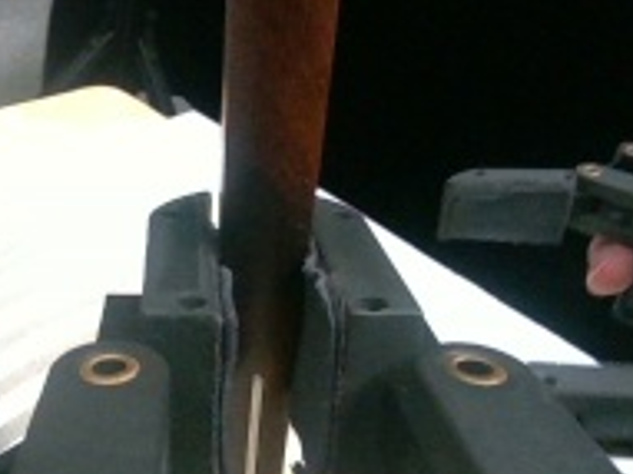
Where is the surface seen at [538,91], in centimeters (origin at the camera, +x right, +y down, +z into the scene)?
(25.0, -16.9, 89.4)

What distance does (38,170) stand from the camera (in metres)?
0.463

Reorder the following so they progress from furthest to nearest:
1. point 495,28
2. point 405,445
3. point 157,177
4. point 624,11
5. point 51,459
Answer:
point 495,28
point 624,11
point 157,177
point 405,445
point 51,459

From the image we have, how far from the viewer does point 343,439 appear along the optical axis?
8.2cm

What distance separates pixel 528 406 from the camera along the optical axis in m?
0.070

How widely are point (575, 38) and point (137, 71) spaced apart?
91.3 cm

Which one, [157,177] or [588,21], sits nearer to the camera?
[157,177]

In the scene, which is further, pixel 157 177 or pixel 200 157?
pixel 200 157

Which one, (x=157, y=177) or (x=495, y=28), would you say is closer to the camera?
(x=157, y=177)

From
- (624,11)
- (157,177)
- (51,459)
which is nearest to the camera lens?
(51,459)

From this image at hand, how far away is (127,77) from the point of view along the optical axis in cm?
149.4

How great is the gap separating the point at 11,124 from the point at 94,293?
0.726 feet

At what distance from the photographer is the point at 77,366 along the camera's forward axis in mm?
68

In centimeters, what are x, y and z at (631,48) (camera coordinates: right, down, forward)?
(32.5, -20.0, 83.0)

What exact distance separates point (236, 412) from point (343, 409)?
24mm

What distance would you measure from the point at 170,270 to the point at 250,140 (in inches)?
0.72

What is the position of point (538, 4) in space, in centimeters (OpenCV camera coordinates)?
(24.5, -26.3, 87.3)

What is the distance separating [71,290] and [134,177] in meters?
0.136

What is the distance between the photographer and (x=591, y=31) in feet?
2.780

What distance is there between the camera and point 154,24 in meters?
1.428

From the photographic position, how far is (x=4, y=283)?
37.0cm

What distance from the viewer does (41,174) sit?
46.3 cm
